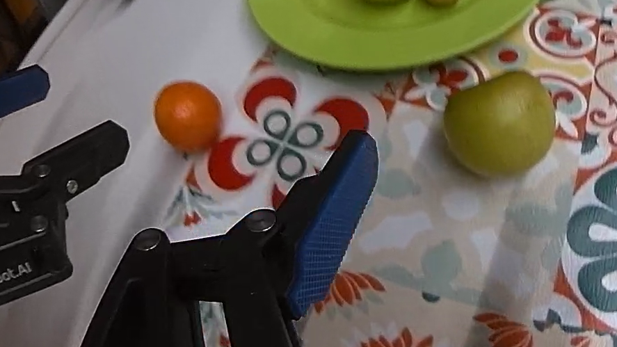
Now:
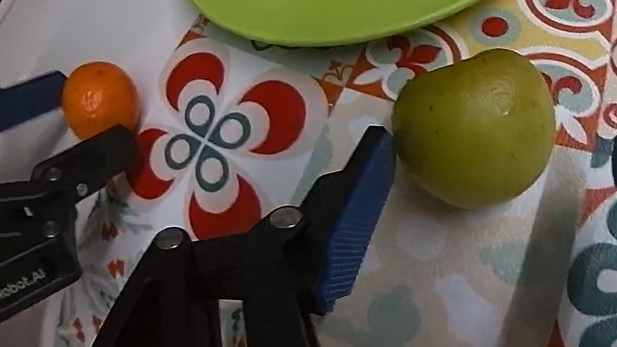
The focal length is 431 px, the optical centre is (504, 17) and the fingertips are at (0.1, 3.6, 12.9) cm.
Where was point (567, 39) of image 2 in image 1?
[562, 64]
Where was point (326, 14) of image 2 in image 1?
[382, 47]
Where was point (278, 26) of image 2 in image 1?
[340, 55]
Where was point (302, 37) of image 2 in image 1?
[360, 64]
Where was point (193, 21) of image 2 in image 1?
[263, 52]
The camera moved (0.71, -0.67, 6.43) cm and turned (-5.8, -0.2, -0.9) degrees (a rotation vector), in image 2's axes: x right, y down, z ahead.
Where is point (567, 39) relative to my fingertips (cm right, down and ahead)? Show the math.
Match in image 1: (562, 64)
Lens distortion: small
With the camera's turn undone = (562, 64) rotated by (5.8, 0.2, 0.9) degrees = (563, 21)
Parallax in y = 21 - 39 = -18 px
Pixels from centre = 21 - 17 = 4 px
Depth = (focal length · move down - pixels from centre · move ahead) / parallax = (431 · (-0.67) - 4 · 6.43) / (-18) = (-288.77 - 25.72) / (-18) = -314.49 / (-18) = 17.5 cm
Right of the camera = (x - centre x) · depth / focal length = (567 - 504) · 17.5 / 431 = 2.6 cm
Down from the camera = (y - centre y) · depth / focal length = (39 - 17) · 17.5 / 431 = 0.9 cm
Offset = (right, down, depth) - fingertips = (2.6, 0.9, 17.5) - (0.1, 3.6, 12.9) = (2.5, -2.7, 4.6) cm
Between the fingers? no
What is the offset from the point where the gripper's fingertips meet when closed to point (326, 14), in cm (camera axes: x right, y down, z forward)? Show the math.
Match in image 1: (382, 47)
Lens distortion: too large to triangulate
Depth ≈ 16.4 cm
Right of the camera ≈ -7.2 cm
Down from the camera ≈ -0.2 cm
Offset = (right, down, depth) - fingertips = (-7.2, -0.2, 16.4) - (0.1, 3.6, 12.9) = (-7.3, -3.8, 3.5) cm
Between the fingers? no
